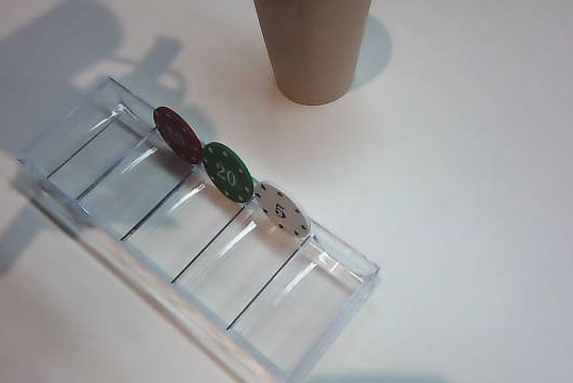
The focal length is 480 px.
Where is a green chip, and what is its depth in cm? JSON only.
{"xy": [227, 171], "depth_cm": 27.1}
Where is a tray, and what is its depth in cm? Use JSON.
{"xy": [262, 296], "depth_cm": 26.6}
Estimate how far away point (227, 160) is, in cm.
26.4
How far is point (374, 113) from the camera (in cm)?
30.8
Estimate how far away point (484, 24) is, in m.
0.329
